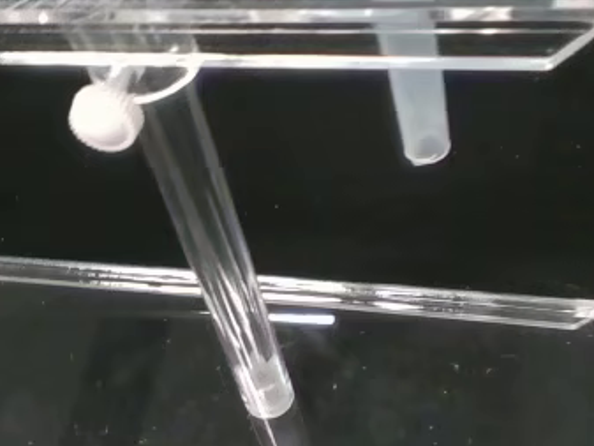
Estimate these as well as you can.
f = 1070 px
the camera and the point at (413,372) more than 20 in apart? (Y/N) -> N
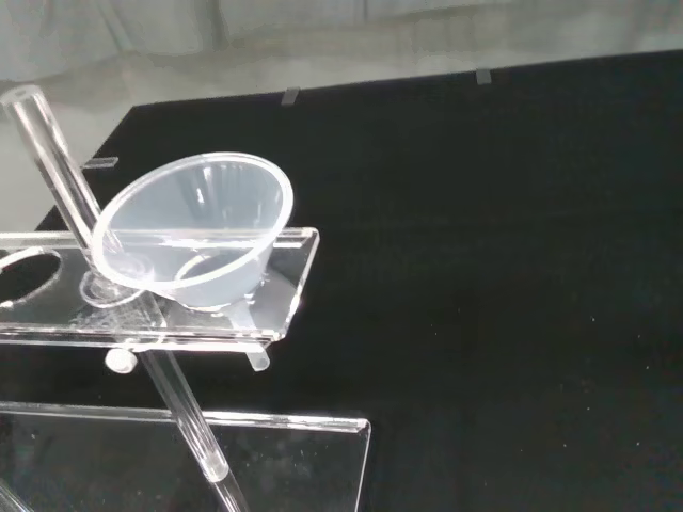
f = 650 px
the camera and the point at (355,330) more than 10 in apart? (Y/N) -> Y
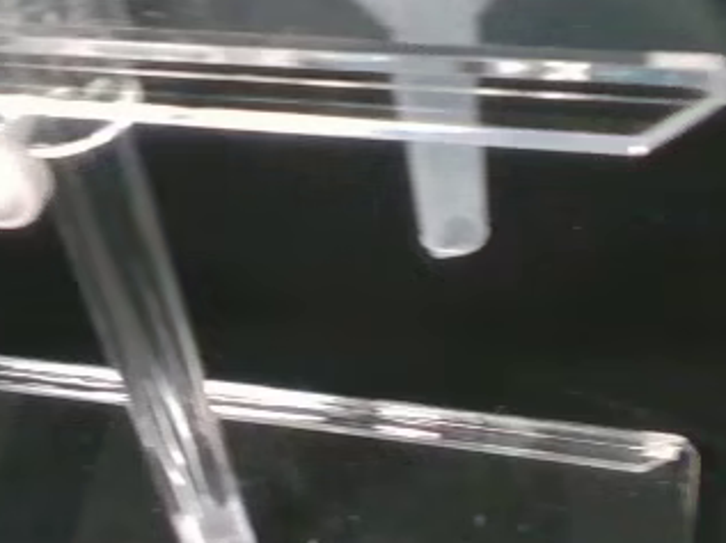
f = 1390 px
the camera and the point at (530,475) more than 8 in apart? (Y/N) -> Y
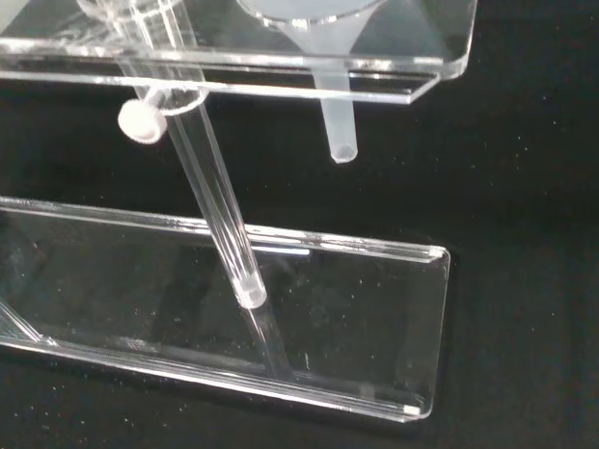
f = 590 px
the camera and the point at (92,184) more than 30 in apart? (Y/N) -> N
